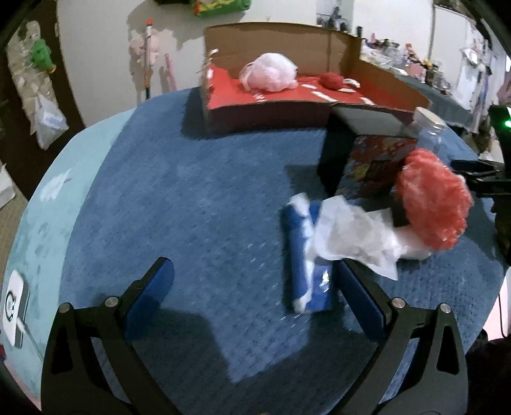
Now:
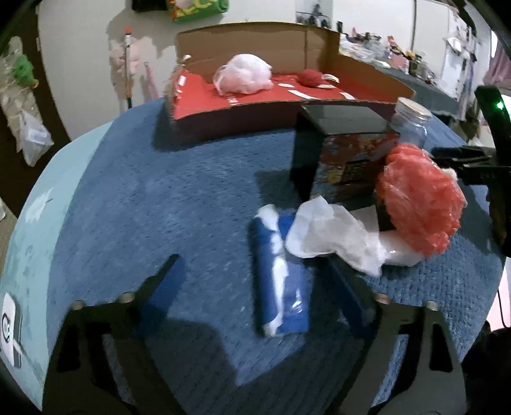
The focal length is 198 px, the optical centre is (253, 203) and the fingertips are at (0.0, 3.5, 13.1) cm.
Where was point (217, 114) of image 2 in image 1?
[248, 108]
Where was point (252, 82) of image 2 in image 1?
[278, 81]
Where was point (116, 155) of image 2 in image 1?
[143, 140]
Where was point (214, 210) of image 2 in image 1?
[248, 196]
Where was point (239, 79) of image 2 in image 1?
[267, 77]
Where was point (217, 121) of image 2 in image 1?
[247, 114]
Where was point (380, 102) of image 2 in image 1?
[398, 109]
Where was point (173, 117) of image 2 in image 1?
[207, 107]
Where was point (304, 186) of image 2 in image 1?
[332, 180]
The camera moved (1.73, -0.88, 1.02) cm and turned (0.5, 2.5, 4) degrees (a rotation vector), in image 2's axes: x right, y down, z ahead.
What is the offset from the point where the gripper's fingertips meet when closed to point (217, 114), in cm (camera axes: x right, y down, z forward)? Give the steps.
In image 1: (248, 108)
Lens distortion: too large to triangulate
Depth ~ 17.6 cm
Right of the camera ~ -3.6 cm
Down from the camera ~ -8.7 cm
Offset = (right, down, depth) - fingertips = (-3.6, -8.7, 17.6) - (0.0, 3.5, 13.1) = (-3.6, -12.2, 4.5) cm
Between the fingers? no
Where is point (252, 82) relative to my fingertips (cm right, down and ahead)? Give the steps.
In image 1: (278, 81)
Lens distortion: too large to triangulate
Depth ~ 27.3 cm
Right of the camera ~ -0.1 cm
Down from the camera ~ -19.4 cm
Offset = (right, down, depth) - fingertips = (-0.1, -19.4, 27.3) - (0.0, 3.5, 13.1) = (-0.1, -22.9, 14.2) cm
Between the fingers? no
